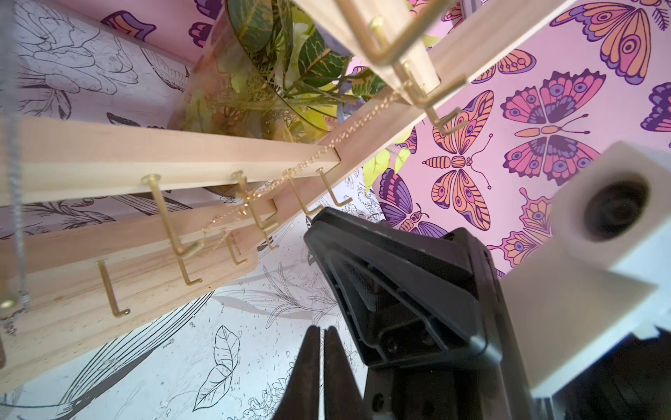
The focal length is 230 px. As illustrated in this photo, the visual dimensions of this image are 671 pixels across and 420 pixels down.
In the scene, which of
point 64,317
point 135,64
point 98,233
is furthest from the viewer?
point 135,64

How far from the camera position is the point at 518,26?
13.4cm

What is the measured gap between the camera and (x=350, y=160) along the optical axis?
0.646ft

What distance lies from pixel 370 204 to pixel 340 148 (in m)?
0.51

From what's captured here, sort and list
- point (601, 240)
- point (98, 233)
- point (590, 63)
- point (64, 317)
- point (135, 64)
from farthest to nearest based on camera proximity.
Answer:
point (590, 63)
point (135, 64)
point (64, 317)
point (98, 233)
point (601, 240)

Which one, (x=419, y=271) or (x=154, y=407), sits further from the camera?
(x=154, y=407)

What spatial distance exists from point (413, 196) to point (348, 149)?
1.907 ft

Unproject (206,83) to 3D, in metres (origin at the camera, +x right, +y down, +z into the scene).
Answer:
(-0.116, -0.113, 0.231)

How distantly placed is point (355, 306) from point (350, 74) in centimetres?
18.1

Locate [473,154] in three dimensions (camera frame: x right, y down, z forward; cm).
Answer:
(39.6, -12.7, 62.5)

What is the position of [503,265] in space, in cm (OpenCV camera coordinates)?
(45.2, 13.9, 59.1)

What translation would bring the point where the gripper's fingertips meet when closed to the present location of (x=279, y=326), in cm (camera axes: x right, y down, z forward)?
(-5.8, 9.4, 20.7)

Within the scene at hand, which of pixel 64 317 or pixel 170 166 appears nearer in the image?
pixel 170 166

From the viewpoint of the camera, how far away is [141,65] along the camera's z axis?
30.5 cm

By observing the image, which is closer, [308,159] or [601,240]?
[601,240]

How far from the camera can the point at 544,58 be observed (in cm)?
53.7

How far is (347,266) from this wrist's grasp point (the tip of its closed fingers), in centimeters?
3.3

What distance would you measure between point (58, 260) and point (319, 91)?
8.33 inches

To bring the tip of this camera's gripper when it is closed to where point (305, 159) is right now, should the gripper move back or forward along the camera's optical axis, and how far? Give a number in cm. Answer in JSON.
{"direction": "forward", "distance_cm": 6.7}

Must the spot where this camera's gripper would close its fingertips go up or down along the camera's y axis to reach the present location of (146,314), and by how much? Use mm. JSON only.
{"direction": "down", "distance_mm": 35}

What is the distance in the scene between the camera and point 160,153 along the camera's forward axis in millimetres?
87

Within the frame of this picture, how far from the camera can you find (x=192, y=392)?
0.21 m

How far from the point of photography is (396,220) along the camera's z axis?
752 mm

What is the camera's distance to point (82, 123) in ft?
0.24

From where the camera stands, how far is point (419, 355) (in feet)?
0.34

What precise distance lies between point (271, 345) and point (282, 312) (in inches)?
1.61

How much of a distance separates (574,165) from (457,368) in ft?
2.15
